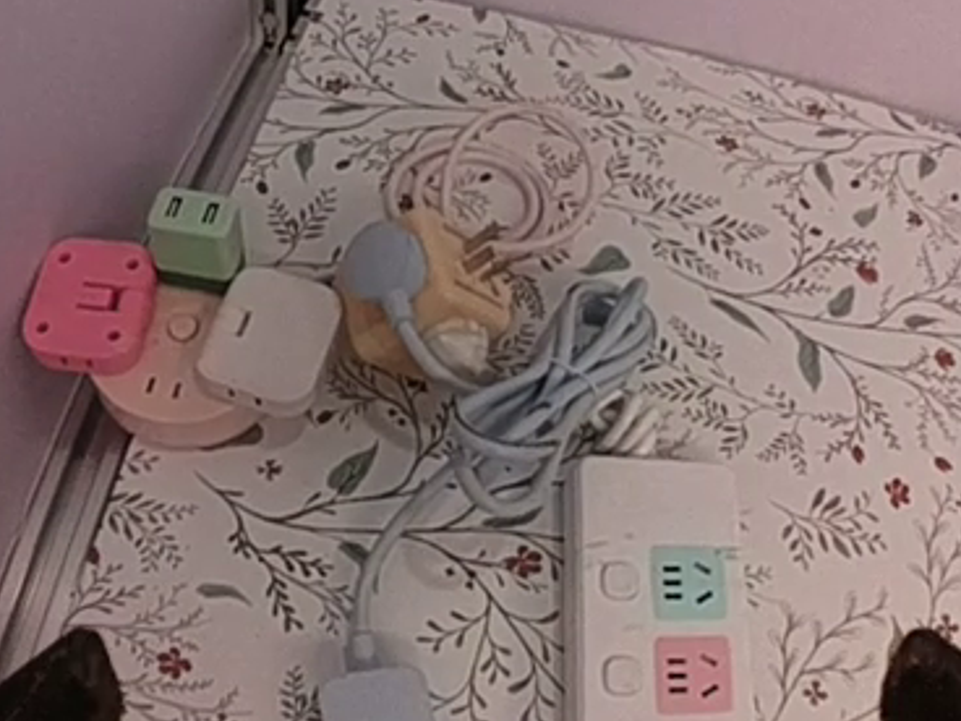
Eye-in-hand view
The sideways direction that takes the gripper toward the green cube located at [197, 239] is left.
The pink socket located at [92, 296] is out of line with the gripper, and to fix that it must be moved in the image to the right.
